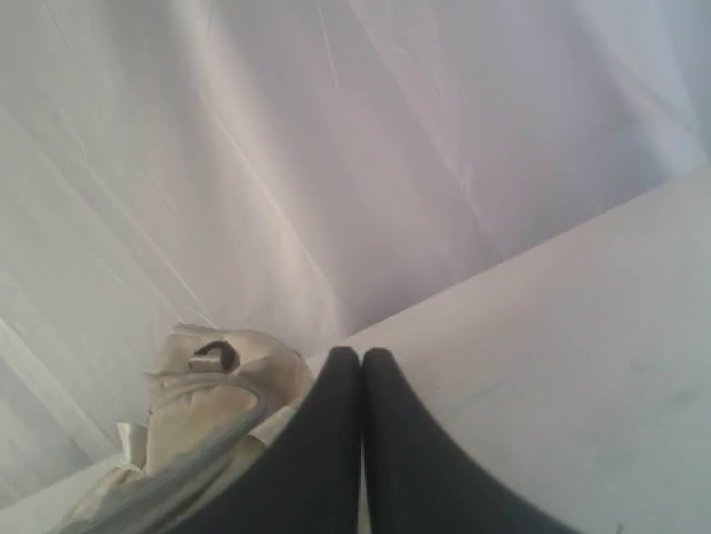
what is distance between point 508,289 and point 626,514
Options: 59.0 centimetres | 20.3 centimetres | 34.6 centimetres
34.6 centimetres
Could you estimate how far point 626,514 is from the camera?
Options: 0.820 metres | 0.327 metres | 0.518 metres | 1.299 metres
0.327 metres
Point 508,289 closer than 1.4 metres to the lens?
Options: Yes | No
Yes
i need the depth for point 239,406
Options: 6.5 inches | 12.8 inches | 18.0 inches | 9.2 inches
18.0 inches
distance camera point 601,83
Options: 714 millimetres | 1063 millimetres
714 millimetres
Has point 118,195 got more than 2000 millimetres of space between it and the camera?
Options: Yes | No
No
